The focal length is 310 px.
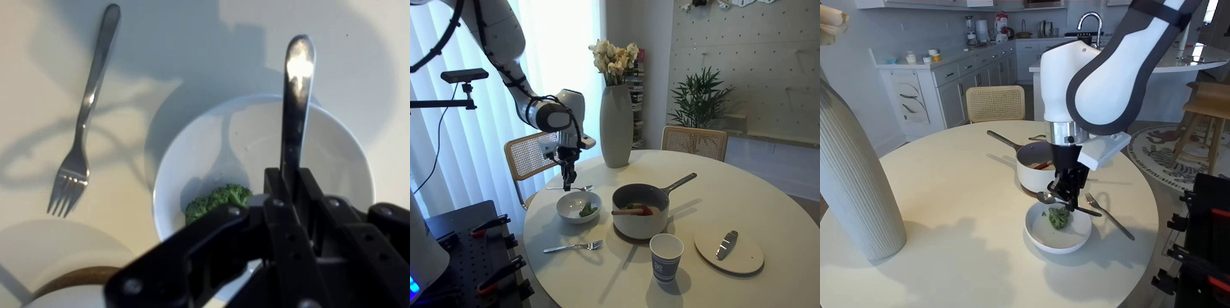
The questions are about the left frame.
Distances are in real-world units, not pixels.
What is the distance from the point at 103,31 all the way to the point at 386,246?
0.274 metres

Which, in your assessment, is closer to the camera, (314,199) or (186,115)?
(314,199)

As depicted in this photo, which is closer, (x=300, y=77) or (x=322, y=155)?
(x=300, y=77)

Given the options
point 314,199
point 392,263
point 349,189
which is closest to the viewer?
point 392,263

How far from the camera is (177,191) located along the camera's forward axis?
0.973ft

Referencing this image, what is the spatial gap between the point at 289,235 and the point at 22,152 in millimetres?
291

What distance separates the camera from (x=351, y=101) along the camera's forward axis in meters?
0.285

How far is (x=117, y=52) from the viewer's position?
28.6 cm

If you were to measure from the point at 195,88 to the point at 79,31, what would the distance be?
0.111 meters

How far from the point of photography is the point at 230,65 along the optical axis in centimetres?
28.3

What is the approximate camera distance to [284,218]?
0.371 ft

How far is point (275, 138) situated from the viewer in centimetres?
29.2

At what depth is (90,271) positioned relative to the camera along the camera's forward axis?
32.8 centimetres

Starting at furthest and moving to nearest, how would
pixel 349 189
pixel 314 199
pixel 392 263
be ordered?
pixel 349 189
pixel 314 199
pixel 392 263

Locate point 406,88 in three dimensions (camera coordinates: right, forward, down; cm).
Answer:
(18.9, 28.0, -6.1)

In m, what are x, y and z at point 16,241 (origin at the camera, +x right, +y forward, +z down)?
(-0.187, 0.328, 0.087)

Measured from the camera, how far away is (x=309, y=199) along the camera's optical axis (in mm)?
134

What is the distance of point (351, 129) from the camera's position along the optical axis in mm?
290

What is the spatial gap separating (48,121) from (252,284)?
0.900ft

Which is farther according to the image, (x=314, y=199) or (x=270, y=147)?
(x=270, y=147)

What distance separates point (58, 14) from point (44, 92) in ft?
0.227

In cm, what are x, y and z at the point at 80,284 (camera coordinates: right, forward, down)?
(-12.1, 31.9, 12.9)

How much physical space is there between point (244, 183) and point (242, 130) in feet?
0.169
